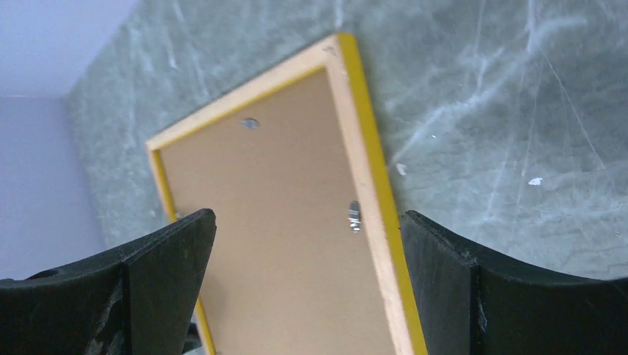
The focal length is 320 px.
- What's the camera's distance to the spot at (238, 132)? Answer in millimetres.
- 322 mm
- What's the camera's distance to the spot at (58, 106)? Answer in millimetres.
- 717 mm
- What's the camera's distance to the spot at (374, 270)? Answer in millimetres.
- 248 mm
- What's the camera's distance to the spot at (435, 72)? Answer in millimetres.
- 190 mm
- What's the camera's distance to the spot at (576, 177)? Answer in millimetres.
- 158 mm
- What's the camera's distance to the spot at (7, 215)? Answer in millimetres.
- 635 mm
